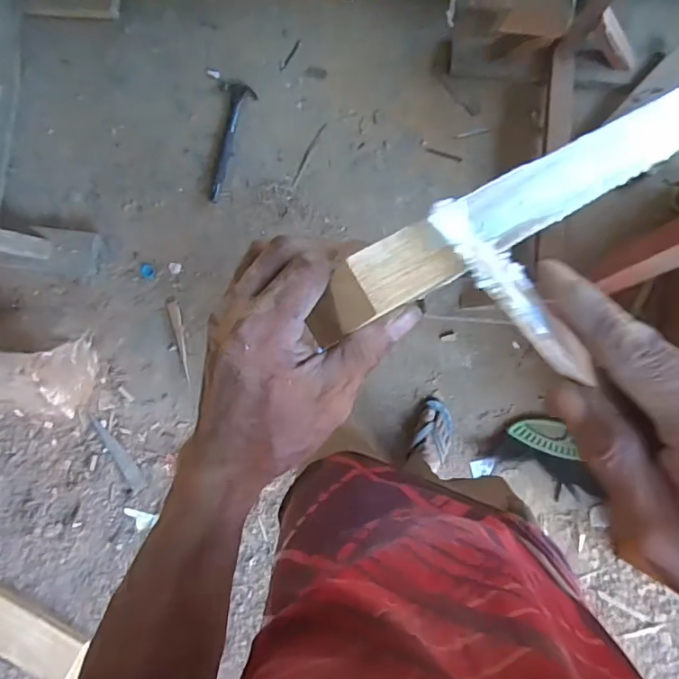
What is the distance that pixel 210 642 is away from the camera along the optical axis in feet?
1.029

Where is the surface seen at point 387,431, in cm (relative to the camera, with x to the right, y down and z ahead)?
(12.6, 24.1, 131.9)

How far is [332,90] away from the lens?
55.33 inches

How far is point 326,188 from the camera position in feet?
4.519

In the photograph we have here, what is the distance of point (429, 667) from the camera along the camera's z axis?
0.269m

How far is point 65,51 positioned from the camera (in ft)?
4.539

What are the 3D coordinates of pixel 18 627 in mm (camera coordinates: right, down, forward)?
(-788, 706, 1240)

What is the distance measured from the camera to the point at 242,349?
0.763 ft

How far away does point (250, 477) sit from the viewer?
0.263 m

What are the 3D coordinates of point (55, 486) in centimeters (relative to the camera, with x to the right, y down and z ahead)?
(-70.4, 36.5, 125.2)

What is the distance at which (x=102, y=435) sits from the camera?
1284 mm

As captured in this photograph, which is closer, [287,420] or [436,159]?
[287,420]

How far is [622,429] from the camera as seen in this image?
0.682 feet

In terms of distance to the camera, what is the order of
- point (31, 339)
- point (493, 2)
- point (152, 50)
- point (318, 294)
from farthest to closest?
point (152, 50)
point (31, 339)
point (493, 2)
point (318, 294)

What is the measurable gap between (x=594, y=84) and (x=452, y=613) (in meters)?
1.490

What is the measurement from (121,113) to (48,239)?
41.8 cm

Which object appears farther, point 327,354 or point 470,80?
point 470,80

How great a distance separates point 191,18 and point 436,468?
54.87 inches

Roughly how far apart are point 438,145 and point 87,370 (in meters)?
1.113

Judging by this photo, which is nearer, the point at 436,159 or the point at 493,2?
the point at 493,2

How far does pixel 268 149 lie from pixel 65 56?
61.4cm

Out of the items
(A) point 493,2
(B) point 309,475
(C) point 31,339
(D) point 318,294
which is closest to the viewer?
(D) point 318,294

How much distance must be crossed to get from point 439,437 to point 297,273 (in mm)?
1114
